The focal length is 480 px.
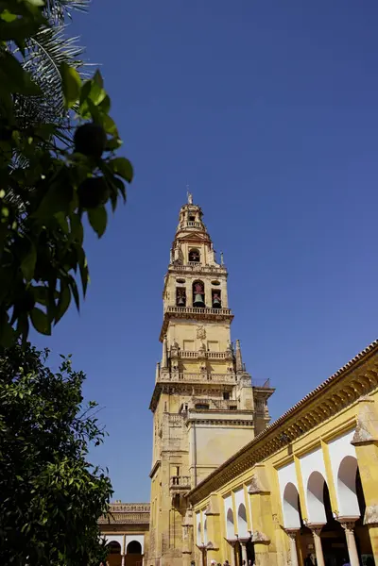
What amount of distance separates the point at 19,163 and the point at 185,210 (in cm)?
4606

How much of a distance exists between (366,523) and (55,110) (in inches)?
414

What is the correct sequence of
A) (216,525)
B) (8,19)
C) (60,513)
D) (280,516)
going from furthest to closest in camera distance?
(216,525) → (280,516) → (60,513) → (8,19)

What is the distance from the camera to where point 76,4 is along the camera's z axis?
6.03 meters

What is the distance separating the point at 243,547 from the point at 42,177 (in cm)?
2308

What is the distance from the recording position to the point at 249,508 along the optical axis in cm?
1984

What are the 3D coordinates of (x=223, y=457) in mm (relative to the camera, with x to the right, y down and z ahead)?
(2376, 12074, 33281)

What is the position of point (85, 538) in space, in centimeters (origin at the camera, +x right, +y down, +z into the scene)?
(-187, 463, 875)

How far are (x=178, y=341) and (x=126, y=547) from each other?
22322mm

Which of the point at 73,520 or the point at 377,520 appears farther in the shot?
the point at 377,520

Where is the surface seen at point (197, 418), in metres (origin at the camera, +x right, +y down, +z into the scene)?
(0.64, 9.59, 34.19)

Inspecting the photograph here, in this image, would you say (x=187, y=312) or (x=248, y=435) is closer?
(x=248, y=435)

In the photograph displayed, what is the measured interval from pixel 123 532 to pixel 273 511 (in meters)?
34.8

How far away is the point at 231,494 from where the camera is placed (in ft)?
75.2

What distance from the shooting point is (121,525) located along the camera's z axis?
4716 centimetres

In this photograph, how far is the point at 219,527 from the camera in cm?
2462

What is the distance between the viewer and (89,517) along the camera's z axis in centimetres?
897

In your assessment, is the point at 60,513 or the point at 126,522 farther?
the point at 126,522

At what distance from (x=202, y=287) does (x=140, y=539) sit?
2555 centimetres

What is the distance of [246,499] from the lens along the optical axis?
804 inches

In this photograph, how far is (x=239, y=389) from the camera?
3803 centimetres

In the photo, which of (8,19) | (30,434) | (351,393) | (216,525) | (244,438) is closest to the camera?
(8,19)

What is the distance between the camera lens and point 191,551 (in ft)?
101
